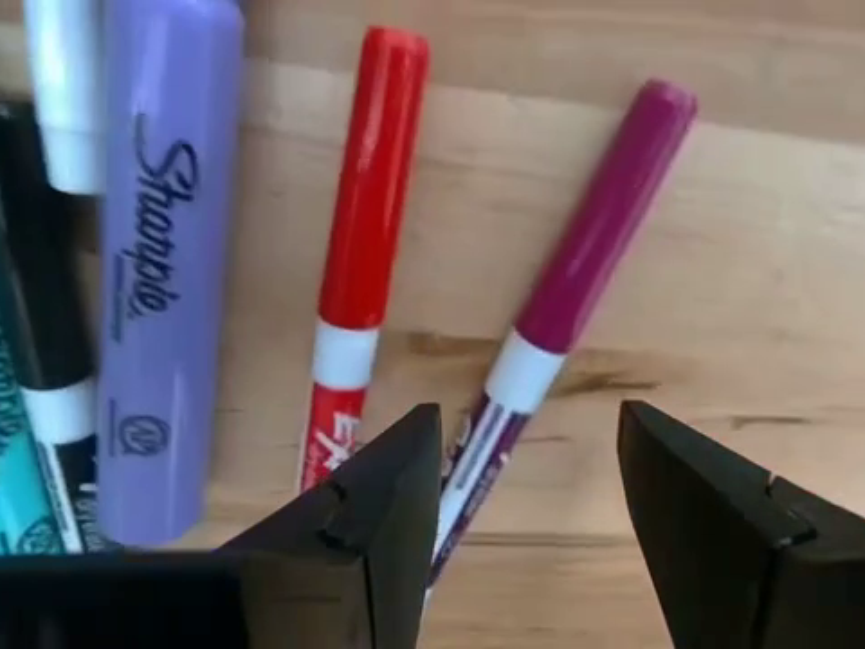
Input: After a left-right flip of the image, is the red marker @ (395, 53) to the left or right of the purple marker @ (172, 36)?
Output: left
Input: If a scanner swept across the photo starting from its right edge, which would it reach first, the red marker @ (395, 53) or the purple marker @ (172, 36)?
Output: the red marker
